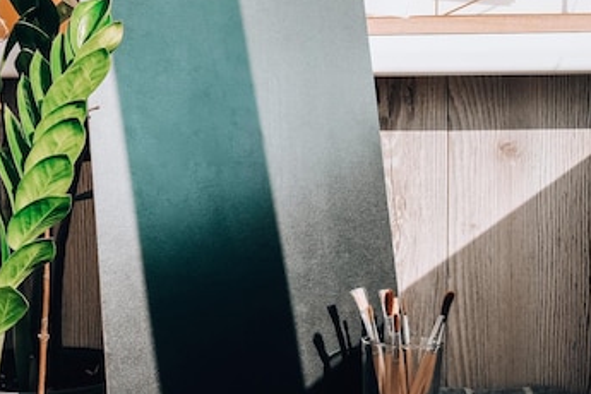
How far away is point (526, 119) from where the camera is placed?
60.1 inches

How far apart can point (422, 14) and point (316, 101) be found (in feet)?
1.36

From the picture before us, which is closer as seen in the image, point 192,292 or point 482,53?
point 192,292

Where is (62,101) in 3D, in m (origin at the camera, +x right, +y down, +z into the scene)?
(-0.24, -0.10, 0.96)

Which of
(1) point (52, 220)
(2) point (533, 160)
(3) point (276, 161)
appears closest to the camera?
(1) point (52, 220)

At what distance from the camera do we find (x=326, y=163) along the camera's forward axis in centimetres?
124

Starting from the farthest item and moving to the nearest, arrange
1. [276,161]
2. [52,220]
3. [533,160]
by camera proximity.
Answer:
[533,160]
[276,161]
[52,220]

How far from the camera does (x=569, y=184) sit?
1.54 metres

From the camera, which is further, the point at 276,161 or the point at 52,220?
the point at 276,161

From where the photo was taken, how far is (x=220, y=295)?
1.13 m

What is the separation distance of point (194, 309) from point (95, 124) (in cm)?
24

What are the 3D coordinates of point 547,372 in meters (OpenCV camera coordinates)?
(0.41, 0.29, 1.56)

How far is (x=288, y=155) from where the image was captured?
120cm

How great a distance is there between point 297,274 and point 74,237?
531 millimetres

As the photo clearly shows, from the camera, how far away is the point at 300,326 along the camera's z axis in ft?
3.88

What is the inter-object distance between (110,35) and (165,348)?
364 mm

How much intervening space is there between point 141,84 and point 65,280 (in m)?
0.58

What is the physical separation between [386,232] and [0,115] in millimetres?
586

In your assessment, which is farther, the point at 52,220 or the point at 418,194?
the point at 418,194

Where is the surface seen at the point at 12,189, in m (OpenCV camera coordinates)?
(-0.32, -0.01, 1.06)

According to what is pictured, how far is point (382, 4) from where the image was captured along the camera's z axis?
1456 mm

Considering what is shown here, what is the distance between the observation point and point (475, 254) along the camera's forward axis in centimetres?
155

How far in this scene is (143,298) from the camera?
1.08m
